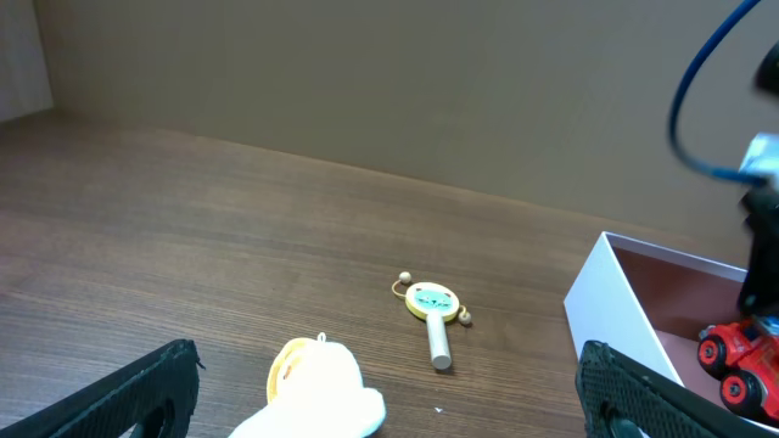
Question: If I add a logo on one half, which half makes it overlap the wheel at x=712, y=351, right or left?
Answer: Right.

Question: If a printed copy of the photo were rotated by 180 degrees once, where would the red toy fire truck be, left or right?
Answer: Left.

